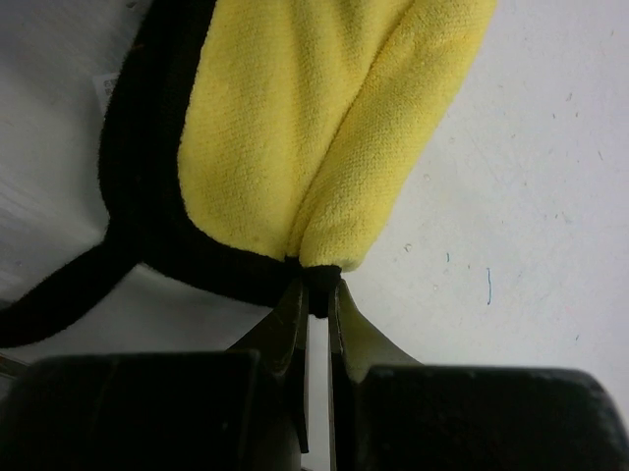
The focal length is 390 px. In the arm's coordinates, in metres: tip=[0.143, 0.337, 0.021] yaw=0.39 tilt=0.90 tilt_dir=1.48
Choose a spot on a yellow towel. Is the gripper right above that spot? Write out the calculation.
Yellow towel: at (319, 98)
Spot straight below the gripper: (300, 280)
Offset right in the picture ≈ -0.002 m
Offset up in the picture ≈ 0.069 m
Picture right, in the arm's axes = (cos(yaw), sin(yaw)) = (cos(0.39), sin(0.39)) = (0.925, 0.380)
Picture up, in the arm's axes = (-sin(yaw), cos(yaw)) = (-0.380, 0.925)
Move = offset right × picture right + offset up × picture up = -0.002 × (0.925, 0.380) + 0.069 × (-0.380, 0.925) = (-0.028, 0.063) m
Target = tip + move = (0.143, 0.337) + (-0.028, 0.063) = (0.115, 0.400) m
Length of the move = √((-0.028)² + 0.063²) = 0.069 m
Lined up (within 0.02 m)? 0.069 ≥ 0.02, so no
